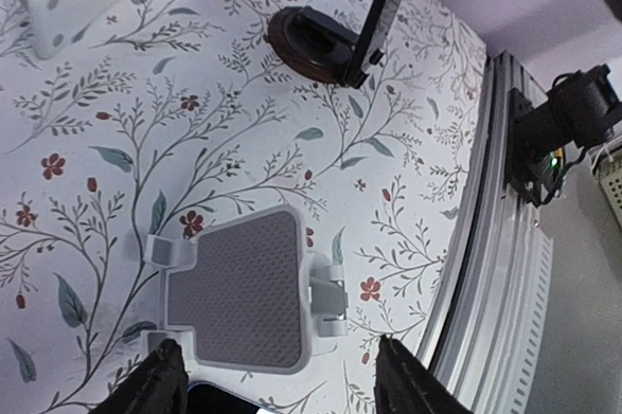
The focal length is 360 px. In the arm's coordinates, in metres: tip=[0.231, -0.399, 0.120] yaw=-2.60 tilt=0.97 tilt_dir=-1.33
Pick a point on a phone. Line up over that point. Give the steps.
Phone: at (215, 412)
Where the gripper would land: (238, 352)
Gap right in the image ~ 0.006 m, ignoring height (the point only appears left of the landing spot because of the viewpoint)
Gap up in the image ~ -0.037 m
Image right, in the arm's axes = (cos(yaw), sin(yaw)) = (cos(-2.60), sin(-2.60)) = (-0.857, -0.516)
Image up, in the arm's axes = (-sin(yaw), cos(yaw)) = (0.516, -0.857)
Move = gap right * image right + gap up * image up = 0.006 * (-0.857, -0.516) + (-0.037) * (0.516, -0.857) = (-0.024, 0.029) m
New position = tip + move = (0.231, -0.399) + (-0.024, 0.029) = (0.207, -0.370) m
Distance to move = sqrt((-0.024)**2 + 0.029**2) = 0.038 m
Lined up already (within 0.02 m)? 0.038 >= 0.02, so no
